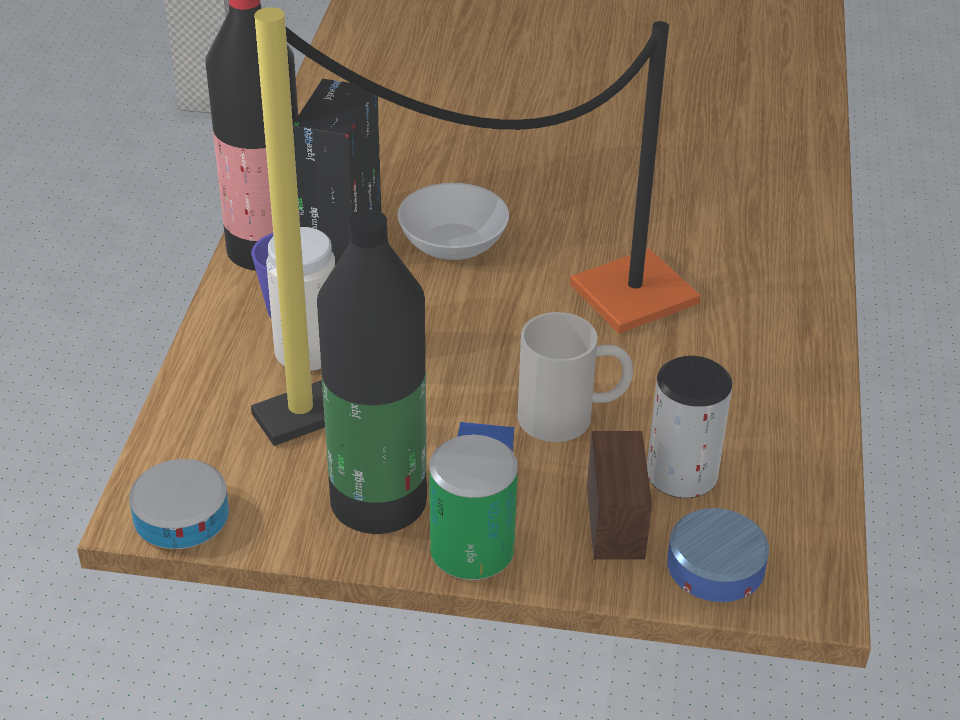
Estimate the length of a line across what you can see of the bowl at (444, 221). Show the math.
True size ≈ 11.7 cm
Opposite edges: (399, 221), (507, 221)
Size in the image = 507 - 399 = 108 px
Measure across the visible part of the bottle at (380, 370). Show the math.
True size ≈ 8.6 cm
Opposite edges: (321, 372), (425, 370)
Size in the image = √((425 - 321)² + (372 - 370)²) = 104 px
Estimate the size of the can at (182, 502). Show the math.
True size ≈ 8.3 cm
Opposite edges: (131, 510), (227, 497)
Size in the image = √((227 - 131)² + (510 - 497)²) = 97 px
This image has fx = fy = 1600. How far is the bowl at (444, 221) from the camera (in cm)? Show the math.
Depth = focal length · true size / size in the image = 1600 · 11.7 / 108 = 173.3 cm
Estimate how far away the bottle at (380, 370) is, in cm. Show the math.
Depth = focal length · true size / size in the image = 1600 · 8.6 / 104 = 132.3 cm
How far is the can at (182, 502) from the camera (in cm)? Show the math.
Depth = focal length · true size / size in the image = 1600 · 8.3 / 97 = 136.9 cm
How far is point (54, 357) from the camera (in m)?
2.736
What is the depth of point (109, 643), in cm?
227.0
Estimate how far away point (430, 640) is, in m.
2.283
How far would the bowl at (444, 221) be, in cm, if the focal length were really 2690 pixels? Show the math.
Depth = focal length · true size / size in the image = 2690 · 11.7 / 108 = 291.4 cm
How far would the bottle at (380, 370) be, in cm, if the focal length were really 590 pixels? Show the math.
Depth = focal length · true size / size in the image = 590 · 8.6 / 104 = 48.8 cm
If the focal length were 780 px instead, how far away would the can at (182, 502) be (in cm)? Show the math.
Depth = focal length · true size / size in the image = 780 · 8.3 / 97 = 66.7 cm
